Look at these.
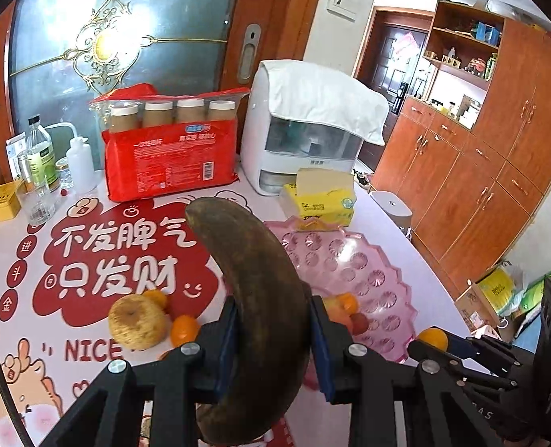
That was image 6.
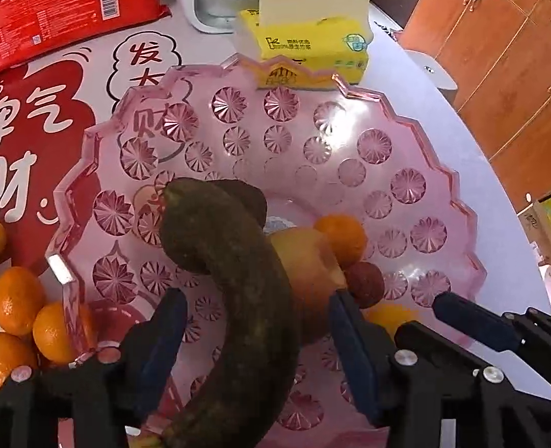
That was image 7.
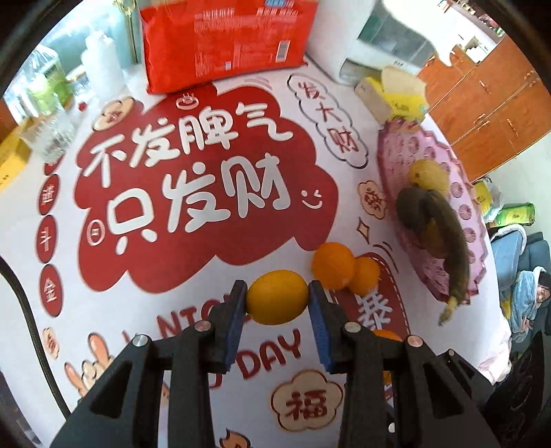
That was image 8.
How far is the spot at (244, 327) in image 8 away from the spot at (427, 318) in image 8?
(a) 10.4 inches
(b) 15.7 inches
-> (a)
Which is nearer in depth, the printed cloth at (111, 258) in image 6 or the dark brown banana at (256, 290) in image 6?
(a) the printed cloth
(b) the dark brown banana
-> (b)
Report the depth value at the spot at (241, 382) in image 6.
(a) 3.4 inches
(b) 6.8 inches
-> (a)
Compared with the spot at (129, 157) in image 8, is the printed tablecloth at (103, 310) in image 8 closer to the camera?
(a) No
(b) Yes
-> (b)
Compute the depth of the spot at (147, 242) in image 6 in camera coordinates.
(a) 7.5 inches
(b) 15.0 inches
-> (b)
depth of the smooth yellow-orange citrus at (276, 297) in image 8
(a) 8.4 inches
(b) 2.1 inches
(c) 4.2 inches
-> (c)
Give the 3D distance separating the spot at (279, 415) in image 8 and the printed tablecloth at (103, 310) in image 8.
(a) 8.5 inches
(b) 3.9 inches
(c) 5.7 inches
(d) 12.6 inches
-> (a)
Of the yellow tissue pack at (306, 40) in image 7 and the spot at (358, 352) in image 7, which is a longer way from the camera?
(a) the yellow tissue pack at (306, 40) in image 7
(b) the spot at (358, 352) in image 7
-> (a)
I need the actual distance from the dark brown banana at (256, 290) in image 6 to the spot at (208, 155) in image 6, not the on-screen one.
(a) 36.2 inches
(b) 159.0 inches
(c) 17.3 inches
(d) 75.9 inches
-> (c)
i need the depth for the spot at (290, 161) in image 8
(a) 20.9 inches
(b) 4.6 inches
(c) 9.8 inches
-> (c)
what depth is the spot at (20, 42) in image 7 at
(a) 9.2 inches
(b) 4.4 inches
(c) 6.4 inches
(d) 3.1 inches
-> (a)
